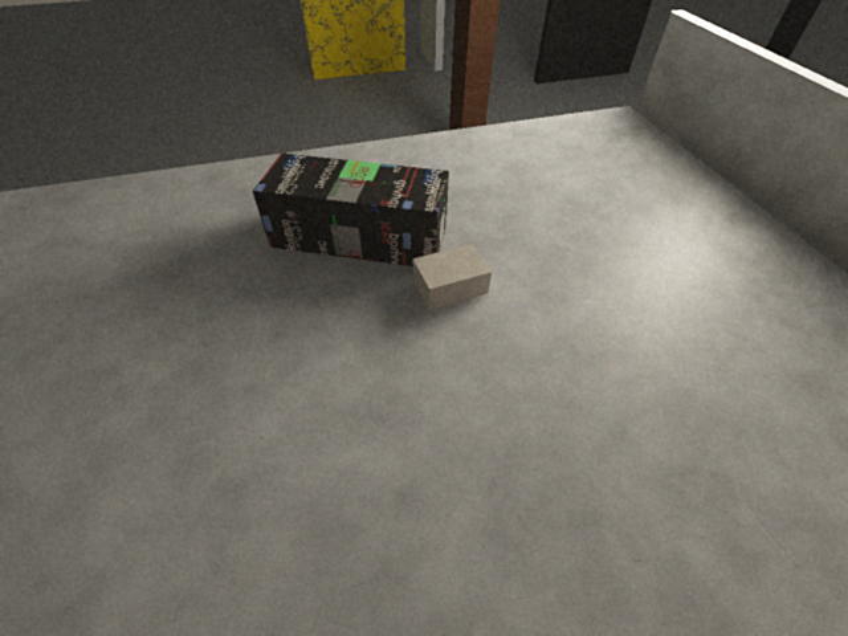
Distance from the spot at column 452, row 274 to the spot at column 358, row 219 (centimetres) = 13
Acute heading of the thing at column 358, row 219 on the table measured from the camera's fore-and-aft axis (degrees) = 80
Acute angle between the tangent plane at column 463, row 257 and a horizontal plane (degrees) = 0
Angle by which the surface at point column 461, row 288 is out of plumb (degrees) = 1
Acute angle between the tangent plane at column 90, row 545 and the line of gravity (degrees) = 90
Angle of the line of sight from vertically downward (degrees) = 41
